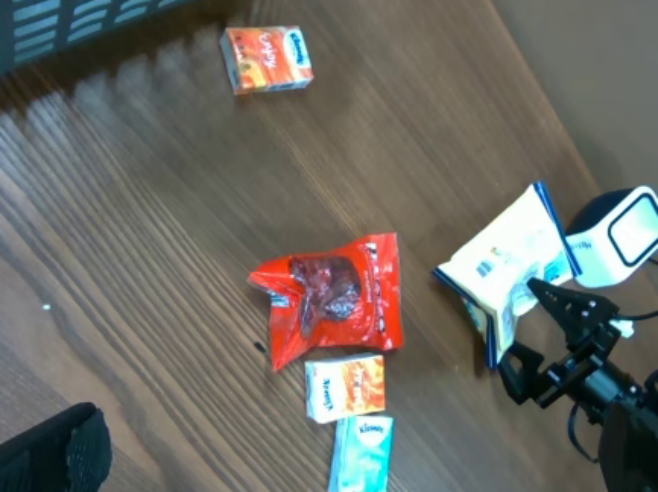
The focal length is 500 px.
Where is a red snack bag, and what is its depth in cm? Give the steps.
Pixel: (332, 289)
Endpoints: (321, 253), (338, 344)
Span in the image = √((338 − 321)² + (344 − 253)²) = 93 px
True span ≈ 8.4 cm
Depth = focal length × true span ÷ span in the image = 500 × 8.4 ÷ 93 = 45.2 cm
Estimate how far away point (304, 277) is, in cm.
41.5
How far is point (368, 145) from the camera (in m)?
0.516
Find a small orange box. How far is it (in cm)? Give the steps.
Pixel: (265, 50)
Endpoints: (225, 61), (307, 54)
Span in the image = √((307 − 225)² + (61 − 54)²) = 82 px
True span ≈ 7.5 cm
Depth = focal length × true span ÷ span in the image = 500 × 7.5 ÷ 82 = 45.7 cm
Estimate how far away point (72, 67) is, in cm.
38.0
